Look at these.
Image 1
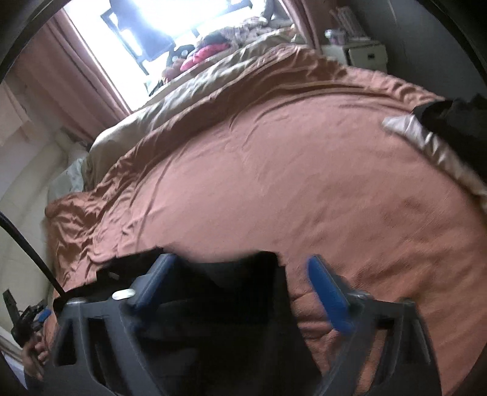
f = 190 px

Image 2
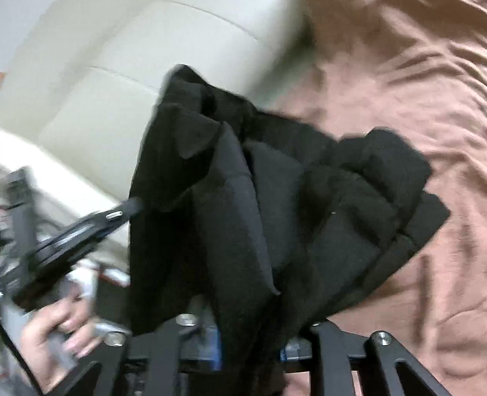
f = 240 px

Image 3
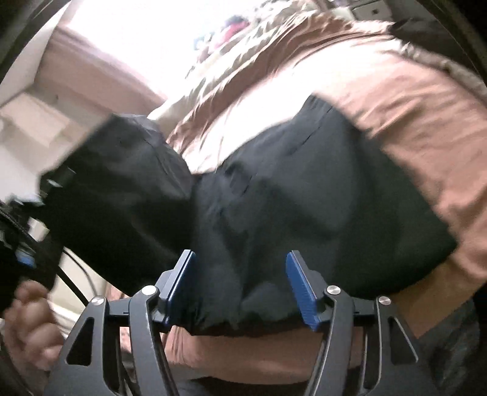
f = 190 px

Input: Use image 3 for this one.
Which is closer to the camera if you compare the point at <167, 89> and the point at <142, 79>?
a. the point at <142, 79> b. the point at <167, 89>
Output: a
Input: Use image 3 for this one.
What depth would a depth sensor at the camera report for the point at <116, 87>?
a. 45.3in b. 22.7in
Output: a
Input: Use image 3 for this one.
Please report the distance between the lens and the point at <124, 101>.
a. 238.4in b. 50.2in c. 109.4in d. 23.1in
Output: b
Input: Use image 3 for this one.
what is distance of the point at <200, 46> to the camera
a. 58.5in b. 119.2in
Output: a
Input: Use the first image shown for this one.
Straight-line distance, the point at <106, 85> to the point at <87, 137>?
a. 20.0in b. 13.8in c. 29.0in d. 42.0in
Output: a
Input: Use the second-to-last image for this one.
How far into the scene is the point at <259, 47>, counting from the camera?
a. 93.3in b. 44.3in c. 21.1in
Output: c
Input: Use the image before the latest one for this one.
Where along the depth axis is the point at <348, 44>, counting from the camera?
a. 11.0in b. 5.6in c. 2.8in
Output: a
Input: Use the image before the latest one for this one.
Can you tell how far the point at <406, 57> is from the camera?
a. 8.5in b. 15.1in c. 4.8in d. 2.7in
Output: a
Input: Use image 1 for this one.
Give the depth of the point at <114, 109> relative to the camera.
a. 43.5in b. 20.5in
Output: a
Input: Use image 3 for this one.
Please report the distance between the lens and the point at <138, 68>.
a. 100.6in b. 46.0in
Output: b
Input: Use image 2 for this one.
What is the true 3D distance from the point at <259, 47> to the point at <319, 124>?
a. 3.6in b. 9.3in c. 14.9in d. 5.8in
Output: c
